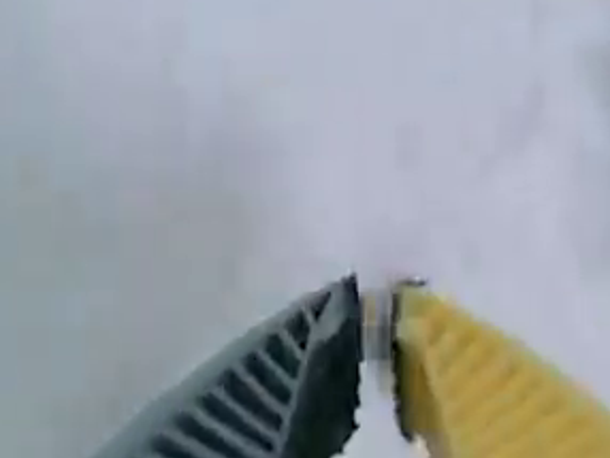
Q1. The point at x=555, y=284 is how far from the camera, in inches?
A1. 6.9 inches.

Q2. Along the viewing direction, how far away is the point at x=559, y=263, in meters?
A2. 0.176 meters.

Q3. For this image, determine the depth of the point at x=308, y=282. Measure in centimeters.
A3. 17.9 centimeters.

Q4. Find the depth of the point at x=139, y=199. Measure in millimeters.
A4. 184 millimeters.

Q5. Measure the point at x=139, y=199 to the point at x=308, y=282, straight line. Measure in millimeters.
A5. 35 millimeters.

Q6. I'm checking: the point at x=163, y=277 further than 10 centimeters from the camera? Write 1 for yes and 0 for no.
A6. 1

